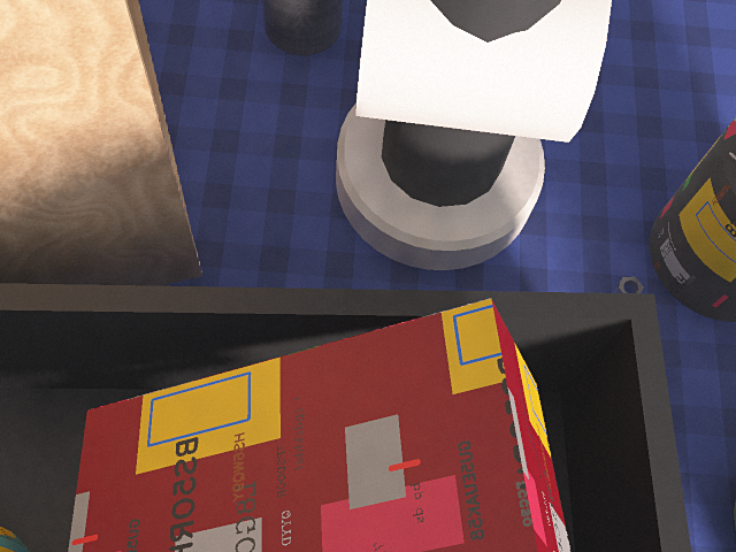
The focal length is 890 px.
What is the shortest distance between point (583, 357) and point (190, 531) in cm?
21.5

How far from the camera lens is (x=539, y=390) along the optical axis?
1.579 feet

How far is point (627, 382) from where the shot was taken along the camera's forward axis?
38.2 centimetres

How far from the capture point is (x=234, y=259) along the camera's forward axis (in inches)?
20.03

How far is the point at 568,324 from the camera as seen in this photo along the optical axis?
1.263 ft

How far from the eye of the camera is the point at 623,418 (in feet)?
1.265

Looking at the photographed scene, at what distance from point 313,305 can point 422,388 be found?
95 mm

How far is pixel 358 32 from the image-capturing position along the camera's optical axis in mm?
577

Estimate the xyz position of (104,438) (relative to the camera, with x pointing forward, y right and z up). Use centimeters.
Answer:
(33.0, -9.8, -6.1)

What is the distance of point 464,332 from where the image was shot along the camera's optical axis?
0.968 feet

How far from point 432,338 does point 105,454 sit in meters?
0.129

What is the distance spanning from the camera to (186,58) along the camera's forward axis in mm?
561

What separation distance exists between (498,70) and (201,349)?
0.599 feet

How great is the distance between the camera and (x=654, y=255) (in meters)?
0.513

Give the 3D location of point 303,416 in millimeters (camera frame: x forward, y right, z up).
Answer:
(302, -22, -48)

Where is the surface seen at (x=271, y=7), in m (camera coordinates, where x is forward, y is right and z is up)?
(0.535, -0.058, 0.162)

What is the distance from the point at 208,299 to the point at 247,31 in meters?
0.262
